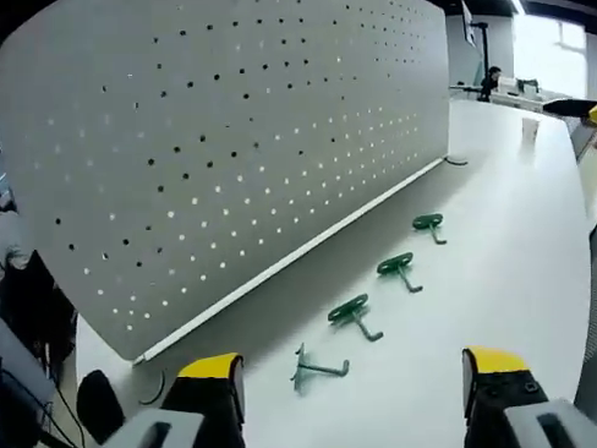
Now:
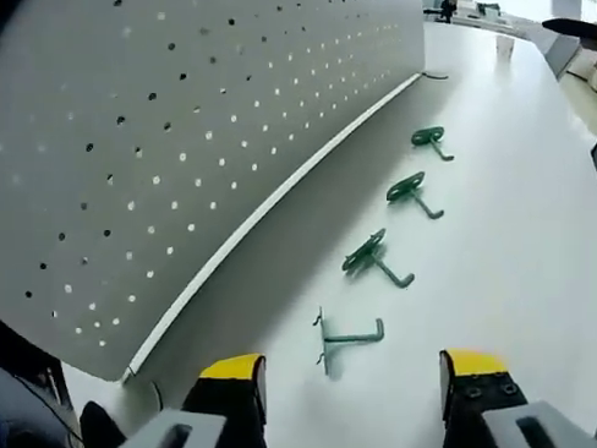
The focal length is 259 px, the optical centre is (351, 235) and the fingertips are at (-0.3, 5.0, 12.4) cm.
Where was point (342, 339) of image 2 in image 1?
[313, 368]
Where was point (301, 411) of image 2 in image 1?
[269, 415]
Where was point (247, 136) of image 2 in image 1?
[276, 206]
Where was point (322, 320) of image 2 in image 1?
[302, 352]
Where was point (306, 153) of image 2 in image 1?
[321, 227]
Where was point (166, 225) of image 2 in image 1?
[204, 258]
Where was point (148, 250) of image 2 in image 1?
[187, 272]
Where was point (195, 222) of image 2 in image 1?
[226, 261]
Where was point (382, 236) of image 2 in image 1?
[365, 300]
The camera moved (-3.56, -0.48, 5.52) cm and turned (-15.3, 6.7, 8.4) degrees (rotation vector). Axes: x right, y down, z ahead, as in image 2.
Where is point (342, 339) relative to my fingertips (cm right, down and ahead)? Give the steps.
In image 1: (313, 368)
Lens distortion: too large to triangulate
Depth by eye ≈ 16.0 cm
Right of the camera ≈ -0.6 cm
Down from the camera ≈ 6.8 cm
Offset = (right, down, depth) - fingertips = (-0.6, 6.8, 16.0) - (-0.3, 5.0, 12.4) = (-0.3, 1.8, 3.6) cm
Between the fingers? no
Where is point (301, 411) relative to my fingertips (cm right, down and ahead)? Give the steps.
In image 1: (269, 415)
Lens distortion: too large to triangulate
Depth by eye ≈ 13.6 cm
Right of the camera ≈ -3.2 cm
Down from the camera ≈ 11.3 cm
Offset = (right, down, depth) - fingertips = (-3.2, 11.3, 13.6) - (-0.3, 5.0, 12.4) = (-2.9, 6.3, 1.2) cm
Between the fingers? no
